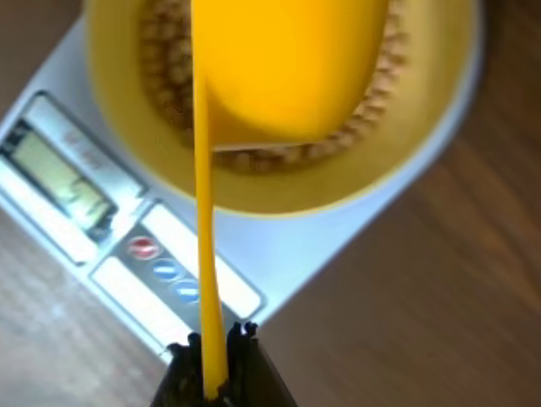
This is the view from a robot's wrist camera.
In the real scene, the point at (x=29, y=286) and the point at (x=43, y=120) are separated by 9.2cm, point to point.
The distance from the camera to the point at (x=458, y=200) is 25.9cm.
Measured from the camera, the point at (x=335, y=178) is 19.1cm away.
